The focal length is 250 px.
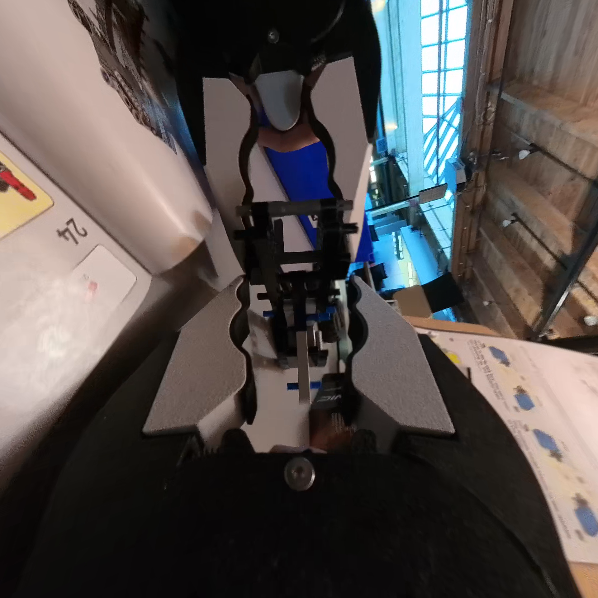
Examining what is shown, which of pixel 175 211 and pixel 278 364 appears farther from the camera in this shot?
pixel 278 364

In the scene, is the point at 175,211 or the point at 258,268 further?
the point at 258,268

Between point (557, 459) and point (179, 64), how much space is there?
54.6 cm

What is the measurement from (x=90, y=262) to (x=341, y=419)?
0.242 m

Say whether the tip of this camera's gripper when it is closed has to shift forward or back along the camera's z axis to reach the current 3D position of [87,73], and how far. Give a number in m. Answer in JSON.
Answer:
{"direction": "back", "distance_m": 0.074}

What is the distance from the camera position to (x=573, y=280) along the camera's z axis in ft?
10.049

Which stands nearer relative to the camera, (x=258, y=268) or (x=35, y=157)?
(x=35, y=157)

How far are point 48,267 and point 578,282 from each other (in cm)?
519.4

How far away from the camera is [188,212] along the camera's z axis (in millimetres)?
115

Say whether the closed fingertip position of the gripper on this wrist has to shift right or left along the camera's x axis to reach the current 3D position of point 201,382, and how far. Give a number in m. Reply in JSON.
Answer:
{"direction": "left", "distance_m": 0.028}

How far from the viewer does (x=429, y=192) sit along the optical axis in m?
3.221

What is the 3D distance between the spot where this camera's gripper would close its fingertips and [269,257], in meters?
0.032

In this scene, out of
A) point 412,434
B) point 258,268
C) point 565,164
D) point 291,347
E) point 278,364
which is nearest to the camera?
point 412,434

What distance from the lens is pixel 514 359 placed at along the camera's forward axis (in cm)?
42.1

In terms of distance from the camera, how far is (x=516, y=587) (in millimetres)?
37

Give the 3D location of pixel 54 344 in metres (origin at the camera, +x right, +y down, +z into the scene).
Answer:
(-0.072, 0.013, 0.074)

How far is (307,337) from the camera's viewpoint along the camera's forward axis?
0.172 m

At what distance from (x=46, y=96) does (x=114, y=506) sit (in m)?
0.107

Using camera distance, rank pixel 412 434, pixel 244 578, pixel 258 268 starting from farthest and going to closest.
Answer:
1. pixel 258 268
2. pixel 412 434
3. pixel 244 578

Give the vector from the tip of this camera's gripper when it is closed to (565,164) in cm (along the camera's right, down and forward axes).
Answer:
(347.9, -174.0, 312.3)

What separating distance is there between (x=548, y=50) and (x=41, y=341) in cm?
538.2

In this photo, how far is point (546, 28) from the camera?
3052 millimetres

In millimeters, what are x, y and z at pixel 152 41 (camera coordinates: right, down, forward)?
(-86, -150, 147)

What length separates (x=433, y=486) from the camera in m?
0.048

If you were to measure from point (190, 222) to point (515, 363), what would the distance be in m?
0.530

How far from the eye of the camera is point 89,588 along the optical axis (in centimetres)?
3.7

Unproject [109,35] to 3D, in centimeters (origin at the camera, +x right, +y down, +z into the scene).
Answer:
(-7.8, -10.9, 10.4)
